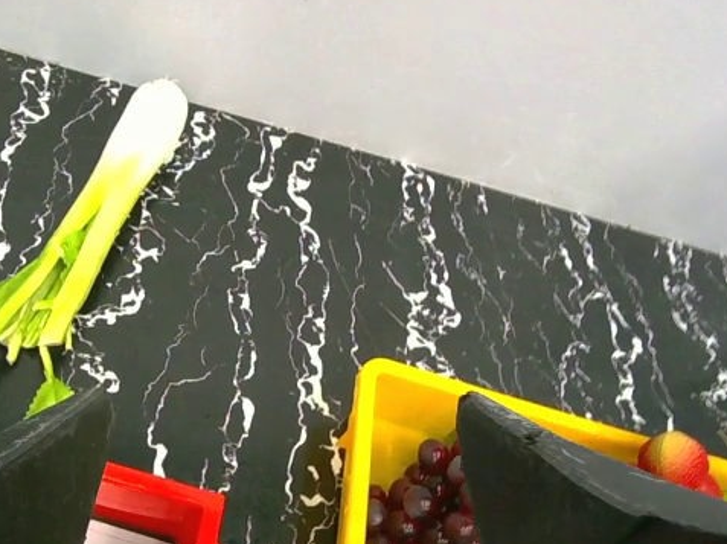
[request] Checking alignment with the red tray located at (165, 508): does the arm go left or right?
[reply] Left, that's it.
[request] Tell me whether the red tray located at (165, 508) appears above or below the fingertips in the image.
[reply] The red tray located at (165, 508) appears below the fingertips in the image.
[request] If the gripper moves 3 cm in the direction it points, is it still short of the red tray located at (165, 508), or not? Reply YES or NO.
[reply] YES
